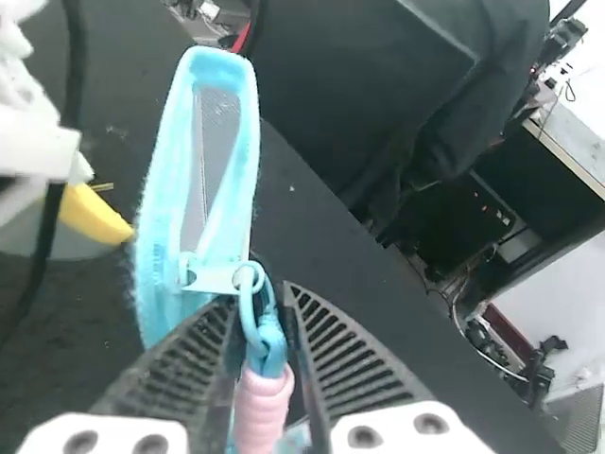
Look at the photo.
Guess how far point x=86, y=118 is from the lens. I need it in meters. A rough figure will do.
Depth: 0.36m.

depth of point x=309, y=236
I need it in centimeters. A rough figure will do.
About 41cm from the camera.

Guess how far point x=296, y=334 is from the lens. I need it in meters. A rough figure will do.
The depth is 0.12m.

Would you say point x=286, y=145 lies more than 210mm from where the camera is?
Yes.

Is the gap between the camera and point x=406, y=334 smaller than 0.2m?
No.

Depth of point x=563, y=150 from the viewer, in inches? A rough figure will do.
I'd say 48in.

